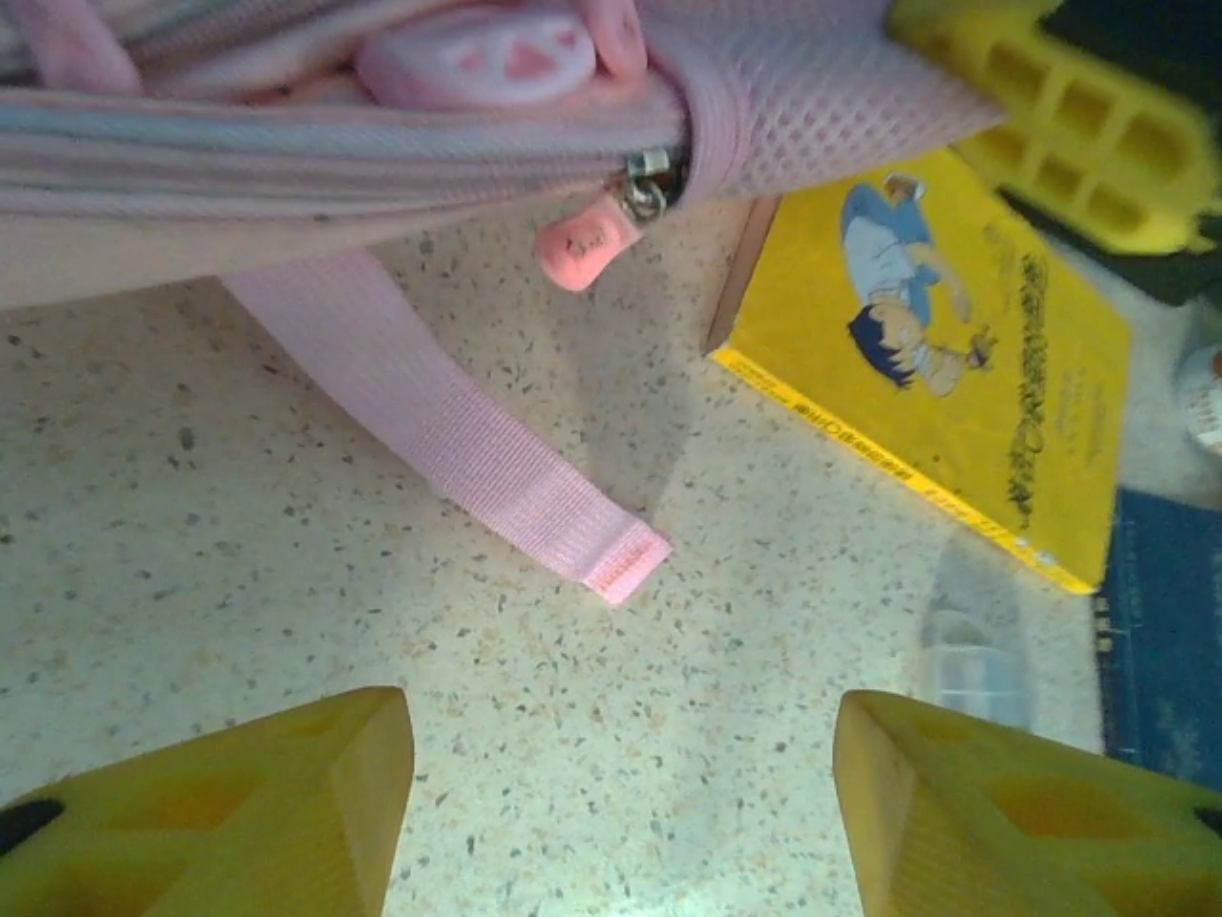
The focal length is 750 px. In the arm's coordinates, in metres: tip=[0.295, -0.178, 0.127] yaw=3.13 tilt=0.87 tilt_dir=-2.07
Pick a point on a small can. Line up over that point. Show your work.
Small can: at (1198, 386)
Where the gripper would land: (403, 694)
Offset right in the image ≈ 0.407 m
Offset up in the image ≈ 0.155 m
Image right, in the arm's axes = (cos(yaw), sin(yaw)) = (cos(3.13), sin(3.13)) = (-1.000, 0.012)
Image up, in the arm's axes = (-sin(yaw), cos(yaw)) = (-0.012, -1.000)
Move = offset right · image right + offset up · image up = 0.407 · (-1.000, 0.012) + 0.155 · (-0.012, -1.000) = (-0.409, -0.150) m
Goal = tip + move = (0.295, -0.178) + (-0.409, -0.150) = (-0.114, -0.328) m
Length of the move = √((-0.409)² + (-0.150)²) = 0.436 m
Lined up before the move (within 0.02 m)? 0.436 ≥ 0.02, so no
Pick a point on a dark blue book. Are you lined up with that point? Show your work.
Dark blue book: at (1159, 593)
Where the gripper would land: (403, 694)
Offset right in the image ≈ 0.339 m
Offset up in the image ≈ 0.041 m
Image right, in the arm's axes = (cos(yaw), sin(yaw)) = (cos(3.13), sin(3.13)) = (-1.000, 0.012)
Image up, in the arm's axes = (-sin(yaw), cos(yaw)) = (-0.012, -1.000)
Move = offset right · image right + offset up · image up = 0.339 · (-1.000, 0.012) + 0.041 · (-0.012, -1.000) = (-0.339, -0.037) m
Goal = tip + move = (0.295, -0.178) + (-0.339, -0.037) = (-0.044, -0.215) m
Length of the move = √((-0.339)² + (-0.037)²) = 0.341 m
Lined up (within 0.02 m)? 0.341 ≥ 0.02, so no
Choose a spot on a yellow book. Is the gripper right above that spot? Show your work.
Yellow book: at (898, 306)
Where the gripper would land: (403, 694)
Offset right in the image ≈ 0.176 m
Offset up in the image ≈ 0.145 m
Image right, in the arm's axes = (cos(yaw), sin(yaw)) = (cos(3.13), sin(3.13)) = (-1.000, 0.012)
Image up, in the arm's axes = (-sin(yaw), cos(yaw)) = (-0.012, -1.000)
Move = offset right · image right + offset up · image up = 0.176 · (-1.000, 0.012) + 0.145 · (-0.012, -1.000) = (-0.178, -0.143) m
Goal = tip + move = (0.295, -0.178) + (-0.178, -0.143) = (0.117, -0.321) m
Length of the move = √((-0.178)² + (-0.143)²) = 0.228 m
Lined up (within 0.02 m)? 0.228 ≥ 0.02, so no
